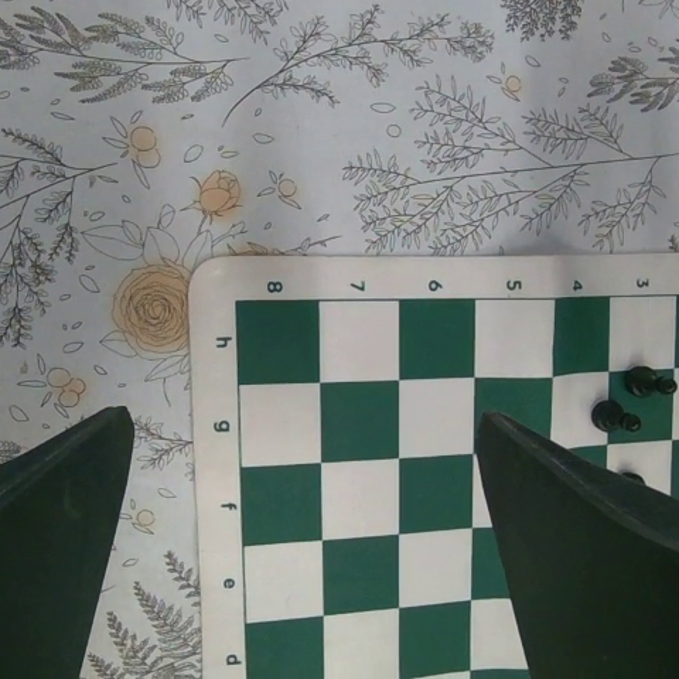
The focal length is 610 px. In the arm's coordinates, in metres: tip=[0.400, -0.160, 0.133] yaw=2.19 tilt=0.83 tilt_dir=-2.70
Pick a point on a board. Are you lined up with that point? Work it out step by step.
Board: pixel (360, 352)
Going straight down, the gripper lands at: (257, 372)
Offset right in the picture ≈ 0.047 m
Offset up in the picture ≈ 0.009 m
Picture right, in the arm's axes = (cos(yaw), sin(yaw)) = (cos(2.19), sin(2.19)) = (-0.580, 0.814)
Picture up, in the arm's axes = (-sin(yaw), cos(yaw)) = (-0.814, -0.580)
Move = offset right × picture right + offset up × picture up = 0.047 × (-0.580, 0.814) + 0.009 × (-0.814, -0.580) = (-0.035, 0.033) m
Target = tip + move = (0.400, -0.160) + (-0.035, 0.033) = (0.365, -0.127) m
Length of the move = √((-0.035)² + 0.033²) = 0.048 m
Lined up (within 0.02 m)? 0.048 ≥ 0.02, so no
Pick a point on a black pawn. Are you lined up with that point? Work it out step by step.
Black pawn: pixel (648, 382)
Going straight down, the gripper lands at: (257, 372)
Offset right in the picture ≈ 0.191 m
Offset up in the picture ≈ -0.007 m
Picture right, in the arm's axes = (cos(yaw), sin(yaw)) = (cos(2.19), sin(2.19)) = (-0.580, 0.814)
Picture up, in the arm's axes = (-sin(yaw), cos(yaw)) = (-0.814, -0.580)
Move = offset right × picture right + offset up × picture up = 0.191 × (-0.580, 0.814) + (-0.007) × (-0.814, -0.580) = (-0.105, 0.160) m
Target = tip + move = (0.400, -0.160) + (-0.105, 0.160) = (0.295, 0.000) m
Length of the move = √((-0.105)² + 0.160²) = 0.191 m
Lined up (within 0.02 m)? 0.191 ≥ 0.02, so no
